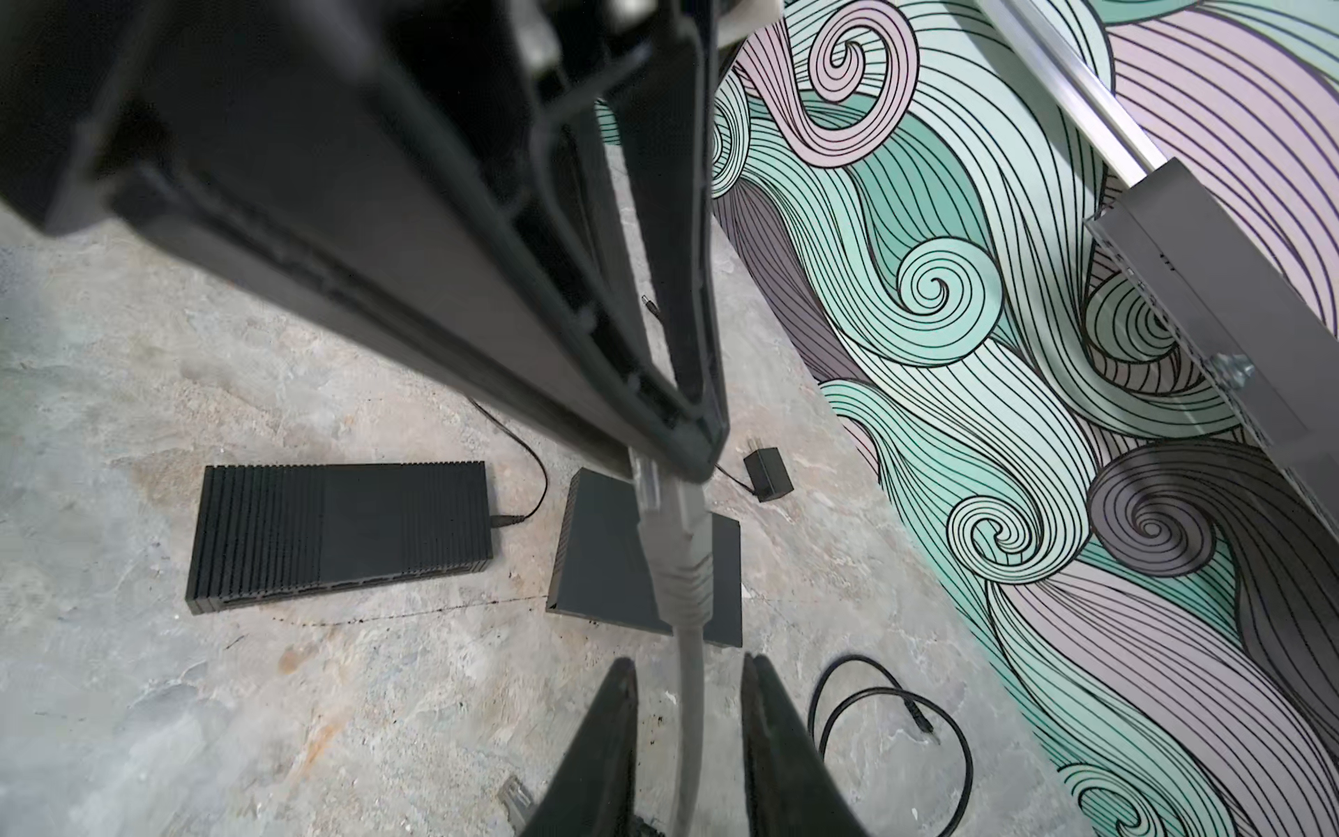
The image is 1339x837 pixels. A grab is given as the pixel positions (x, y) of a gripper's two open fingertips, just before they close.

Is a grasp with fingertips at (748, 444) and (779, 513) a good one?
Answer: Yes

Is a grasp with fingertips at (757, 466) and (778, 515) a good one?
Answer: No

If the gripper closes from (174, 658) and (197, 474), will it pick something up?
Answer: No

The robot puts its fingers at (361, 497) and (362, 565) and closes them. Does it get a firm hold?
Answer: No

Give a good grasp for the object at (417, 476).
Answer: [[359, 610], [363, 460]]

